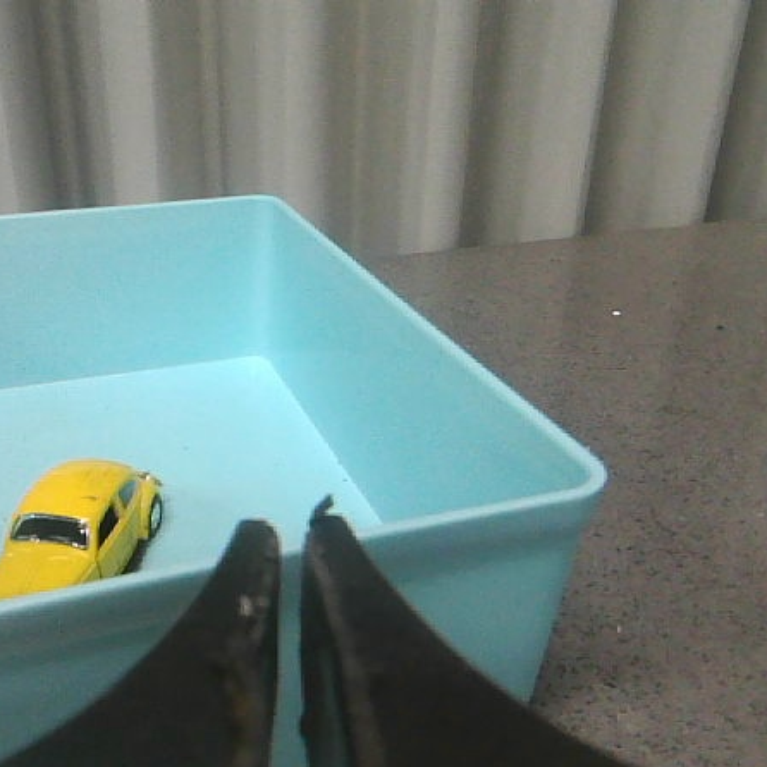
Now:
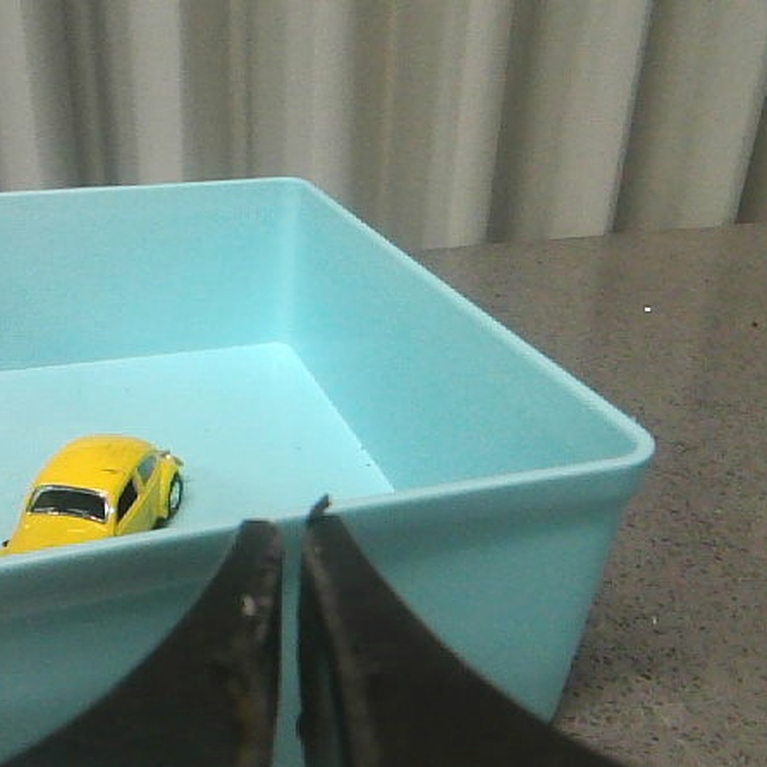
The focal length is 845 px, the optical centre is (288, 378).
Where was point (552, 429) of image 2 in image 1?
[515, 453]
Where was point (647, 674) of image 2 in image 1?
[611, 683]
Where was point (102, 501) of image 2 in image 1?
[83, 528]
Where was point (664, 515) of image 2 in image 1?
[630, 522]
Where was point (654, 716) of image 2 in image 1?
[618, 723]
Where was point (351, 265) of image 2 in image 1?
[324, 284]
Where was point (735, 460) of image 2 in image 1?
[698, 465]
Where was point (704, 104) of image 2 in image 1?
[671, 106]
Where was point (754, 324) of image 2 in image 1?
[719, 327]
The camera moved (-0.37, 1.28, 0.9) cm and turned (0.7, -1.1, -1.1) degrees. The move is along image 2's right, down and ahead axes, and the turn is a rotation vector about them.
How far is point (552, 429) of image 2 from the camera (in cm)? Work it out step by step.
Match in image 1: (515, 453)
Lens distortion: small
Corrected for the turn = (515, 453) rotated by (-0.7, 1.1, 1.1) degrees = (531, 468)
Parallax in y = 468 - 429 = 39 px
Pixels from centre = 468 - 378 = 90 px
Depth = (focal length · move down - pixels from centre · move ahead) / parallax = (845 · 1.28 - 90 · 0.9) / 39 = (1081.6 - 81) / 39 = 1000.6 / 39 = 25.7 cm
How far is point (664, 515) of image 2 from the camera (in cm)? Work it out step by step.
Match in image 1: (630, 522)
Lens distortion: small
Corrected for the turn = (630, 522) rotated by (-0.7, 1.1, 1.1) degrees = (647, 541)
Parallax in y = 541 - 515 = 26 px
Pixels from centre = 541 - 378 = 163 px
Depth = (focal length · move down - pixels from centre · move ahead) / parallax = (845 · 1.28 - 163 · 0.9) / 26 = (1081.6 - 146.7) / 26 = 934.9 / 26 = 36.0 cm
